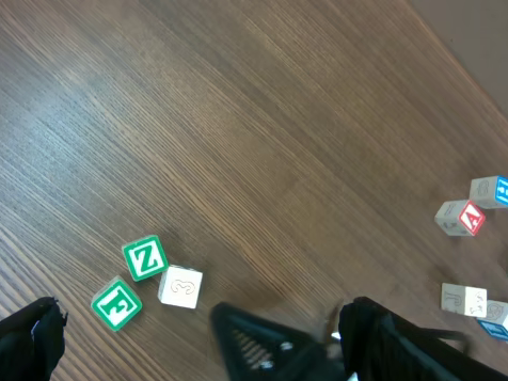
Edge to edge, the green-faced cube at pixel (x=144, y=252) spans 1.2 inches.
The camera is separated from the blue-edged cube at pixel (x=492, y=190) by 15.4 inches.
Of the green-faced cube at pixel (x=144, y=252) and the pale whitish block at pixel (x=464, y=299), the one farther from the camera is the pale whitish block.
